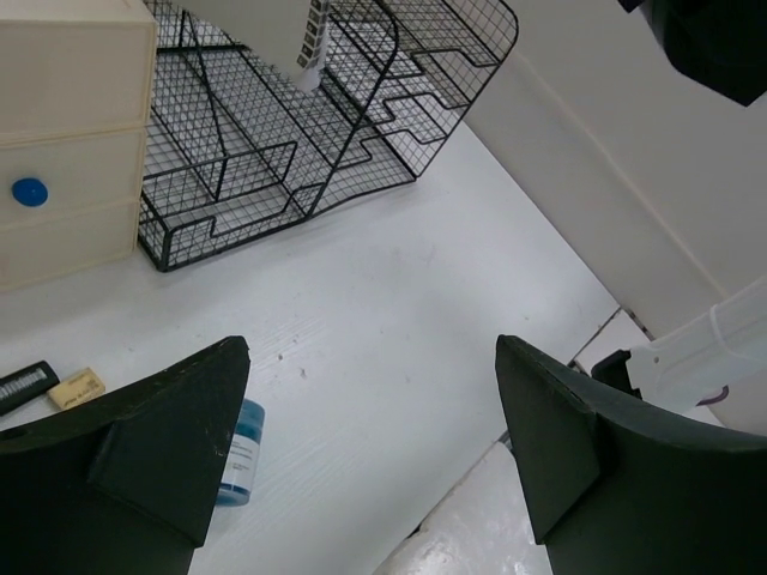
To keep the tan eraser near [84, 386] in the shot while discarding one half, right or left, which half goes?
right
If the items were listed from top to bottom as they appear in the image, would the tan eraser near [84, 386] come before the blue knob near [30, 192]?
no
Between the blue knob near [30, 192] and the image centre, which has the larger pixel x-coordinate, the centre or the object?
the centre
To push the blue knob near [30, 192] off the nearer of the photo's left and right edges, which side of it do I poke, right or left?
right
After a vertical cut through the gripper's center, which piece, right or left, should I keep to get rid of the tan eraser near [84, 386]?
right
